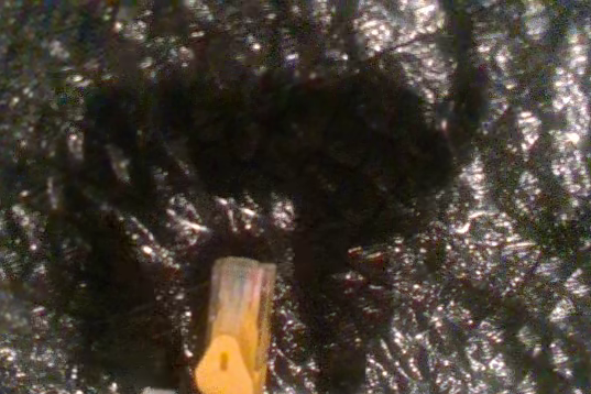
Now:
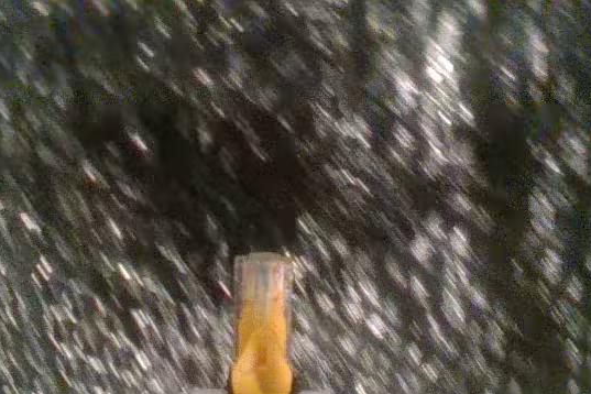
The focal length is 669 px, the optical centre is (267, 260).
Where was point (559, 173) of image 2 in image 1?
out of view
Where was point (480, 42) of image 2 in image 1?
out of view
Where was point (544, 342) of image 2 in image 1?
out of view
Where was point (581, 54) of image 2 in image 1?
out of view
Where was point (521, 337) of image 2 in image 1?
out of view
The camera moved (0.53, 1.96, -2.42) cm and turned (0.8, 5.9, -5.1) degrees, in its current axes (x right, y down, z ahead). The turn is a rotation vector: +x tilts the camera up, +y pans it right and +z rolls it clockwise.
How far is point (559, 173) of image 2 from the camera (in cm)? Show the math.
Same point in image 1: out of view, so can't triangulate
Estimated depth ≈ 17.4 cm
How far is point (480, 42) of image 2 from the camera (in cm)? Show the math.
Same point in image 1: out of view, so can't triangulate
Estimated depth ≈ 15.3 cm
